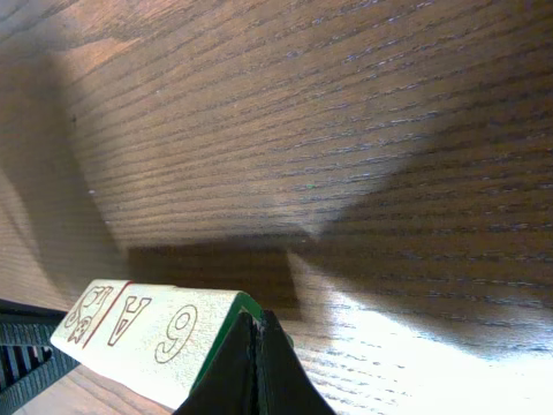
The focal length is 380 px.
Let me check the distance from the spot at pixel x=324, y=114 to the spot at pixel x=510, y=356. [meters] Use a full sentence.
The Euclidean distance from the spot at pixel x=324, y=114 to the spot at pixel x=510, y=356 measures 0.071 m.
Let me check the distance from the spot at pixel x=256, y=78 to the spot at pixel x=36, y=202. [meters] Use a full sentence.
The Euclidean distance from the spot at pixel x=256, y=78 to the spot at pixel x=36, y=202 measures 0.174 m.
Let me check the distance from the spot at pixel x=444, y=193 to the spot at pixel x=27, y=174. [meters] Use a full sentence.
The Euclidean distance from the spot at pixel x=444, y=193 to the spot at pixel x=27, y=174 measures 0.224 m.
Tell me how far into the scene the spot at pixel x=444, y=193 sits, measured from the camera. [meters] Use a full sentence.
The distance between the lens and the spot at pixel x=444, y=193 is 0.087 m.
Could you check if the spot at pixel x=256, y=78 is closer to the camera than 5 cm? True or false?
False
